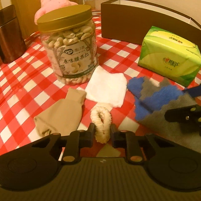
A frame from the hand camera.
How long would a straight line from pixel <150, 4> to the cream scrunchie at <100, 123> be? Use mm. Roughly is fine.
524
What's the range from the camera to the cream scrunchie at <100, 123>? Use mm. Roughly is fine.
149
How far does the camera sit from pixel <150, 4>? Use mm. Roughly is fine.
330
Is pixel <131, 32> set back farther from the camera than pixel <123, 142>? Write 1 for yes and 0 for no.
1
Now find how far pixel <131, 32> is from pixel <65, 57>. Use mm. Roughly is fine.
223
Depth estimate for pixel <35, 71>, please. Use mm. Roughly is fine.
251
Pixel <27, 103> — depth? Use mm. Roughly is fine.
200
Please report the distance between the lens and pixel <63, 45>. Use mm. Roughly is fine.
153
